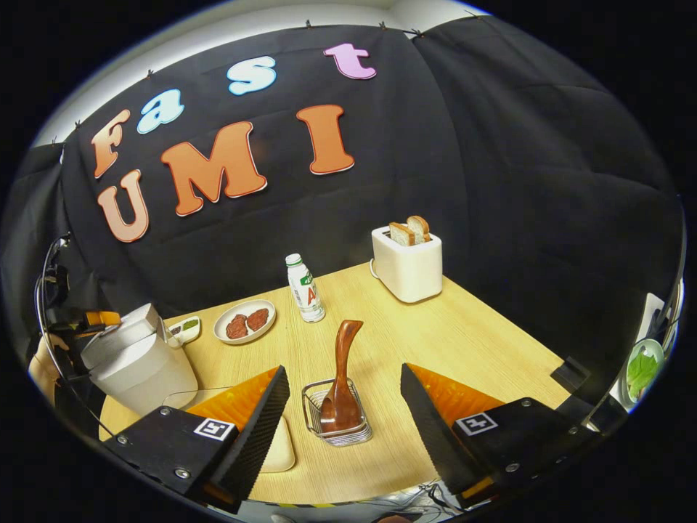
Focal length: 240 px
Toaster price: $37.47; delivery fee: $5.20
<question>Distance of pixel (340, 132) from camera < 40 inches?</question>
<answer>yes</answer>
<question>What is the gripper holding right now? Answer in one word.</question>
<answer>Nothing</answer>
<question>From the camera's point of view, which is nearer: pixel (266, 170) or the wooden spoon at (342, 385)?</question>
<answer>the wooden spoon at (342, 385)</answer>
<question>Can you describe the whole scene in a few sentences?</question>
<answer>A light wooden table stands in front of black curtains with large colorful letters on them. On the table are a white toaster with bread, a white bottle with a green label area, a plate of brown patties, and a wooden utensil in a wire holder. Two black and orange gripper jaws reach in from the bottom of the view.</answer>
<question>Is pixel (490, 381) at a shallower depth than pixel (485, 248)?</question>
<answer>yes</answer>
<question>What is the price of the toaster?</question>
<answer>The toaster costs $37.47.</answer>
